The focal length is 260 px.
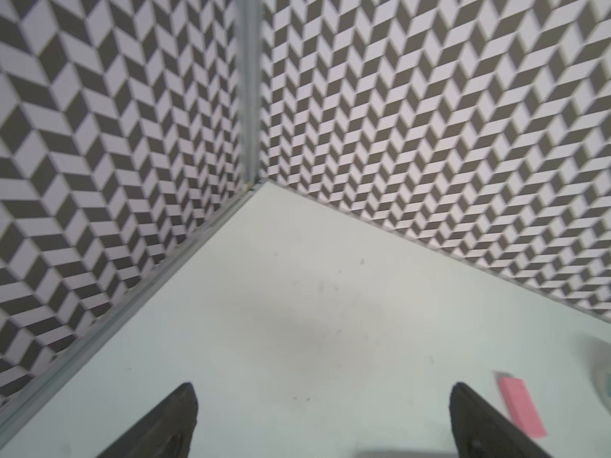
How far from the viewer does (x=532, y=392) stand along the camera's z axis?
0.327 metres

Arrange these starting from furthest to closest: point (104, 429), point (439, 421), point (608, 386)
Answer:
point (608, 386), point (439, 421), point (104, 429)

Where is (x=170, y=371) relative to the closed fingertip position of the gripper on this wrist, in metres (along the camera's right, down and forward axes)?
(-0.152, 0.093, 0.189)

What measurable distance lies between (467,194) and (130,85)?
19.23 inches

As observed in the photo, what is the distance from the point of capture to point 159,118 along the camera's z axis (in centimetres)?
32.8

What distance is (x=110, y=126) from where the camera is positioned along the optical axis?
278 mm

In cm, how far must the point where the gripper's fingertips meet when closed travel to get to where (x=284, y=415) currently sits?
21.9

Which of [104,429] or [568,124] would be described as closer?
[104,429]

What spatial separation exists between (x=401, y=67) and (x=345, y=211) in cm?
24.8

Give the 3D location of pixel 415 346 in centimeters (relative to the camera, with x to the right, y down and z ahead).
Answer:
(15.6, 15.5, 34.6)

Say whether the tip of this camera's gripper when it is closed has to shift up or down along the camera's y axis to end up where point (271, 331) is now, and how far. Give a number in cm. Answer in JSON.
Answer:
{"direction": "down", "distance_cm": 7.0}

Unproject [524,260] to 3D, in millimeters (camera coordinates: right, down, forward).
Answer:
(398, 53, 449)

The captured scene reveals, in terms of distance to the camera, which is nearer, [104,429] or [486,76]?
[104,429]

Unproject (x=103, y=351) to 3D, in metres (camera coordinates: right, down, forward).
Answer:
(-0.231, 0.133, 0.291)

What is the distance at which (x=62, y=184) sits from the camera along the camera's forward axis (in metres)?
0.254

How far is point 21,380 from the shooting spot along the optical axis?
272mm

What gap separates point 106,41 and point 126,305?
0.276 meters

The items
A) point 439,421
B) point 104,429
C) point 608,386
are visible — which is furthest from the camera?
point 608,386

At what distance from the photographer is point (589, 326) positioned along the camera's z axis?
438mm

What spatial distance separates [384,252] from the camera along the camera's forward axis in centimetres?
47.7

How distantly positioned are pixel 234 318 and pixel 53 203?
0.702 ft

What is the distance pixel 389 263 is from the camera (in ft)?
1.497

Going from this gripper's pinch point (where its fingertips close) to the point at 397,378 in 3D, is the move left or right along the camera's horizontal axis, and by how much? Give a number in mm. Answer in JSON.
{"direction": "right", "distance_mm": 115}

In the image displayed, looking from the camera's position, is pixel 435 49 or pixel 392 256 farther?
pixel 392 256

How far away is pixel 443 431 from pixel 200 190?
0.462m

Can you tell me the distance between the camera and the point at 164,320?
321 mm

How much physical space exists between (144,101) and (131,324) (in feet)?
0.812
